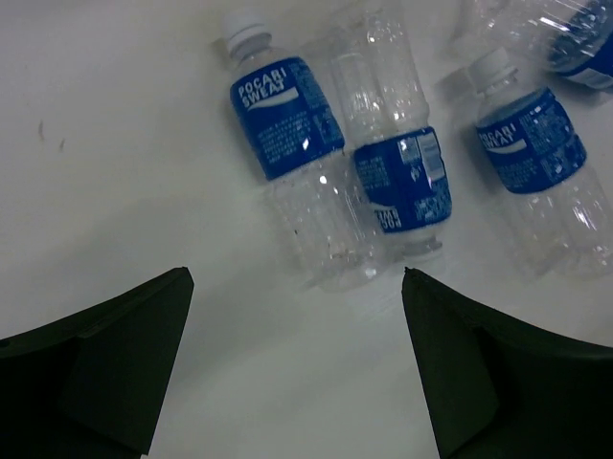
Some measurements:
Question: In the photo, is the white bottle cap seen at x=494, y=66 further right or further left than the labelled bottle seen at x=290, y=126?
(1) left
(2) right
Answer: (2)

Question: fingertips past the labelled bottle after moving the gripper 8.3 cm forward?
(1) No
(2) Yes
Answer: (1)

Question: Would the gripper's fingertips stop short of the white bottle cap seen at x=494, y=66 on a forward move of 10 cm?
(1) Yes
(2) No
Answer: (1)

